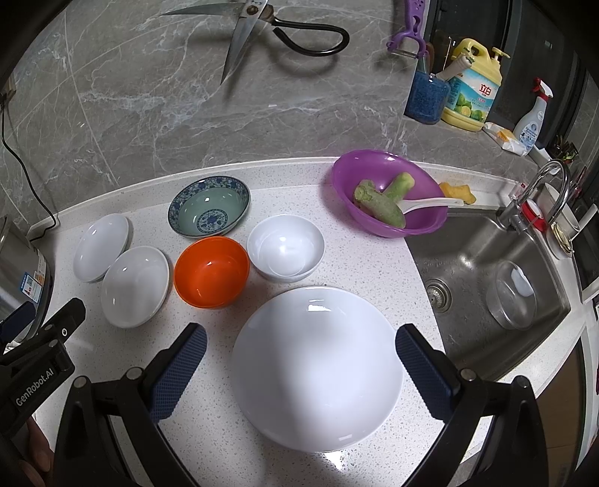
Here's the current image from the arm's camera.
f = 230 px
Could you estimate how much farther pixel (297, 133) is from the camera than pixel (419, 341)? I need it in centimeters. 27.1 cm
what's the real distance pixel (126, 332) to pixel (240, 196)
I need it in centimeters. 29.7 cm
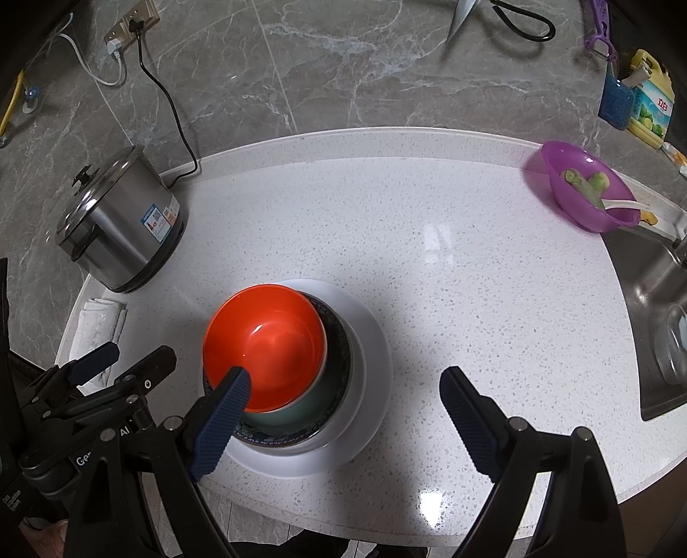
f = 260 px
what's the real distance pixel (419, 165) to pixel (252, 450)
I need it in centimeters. 47.4 cm
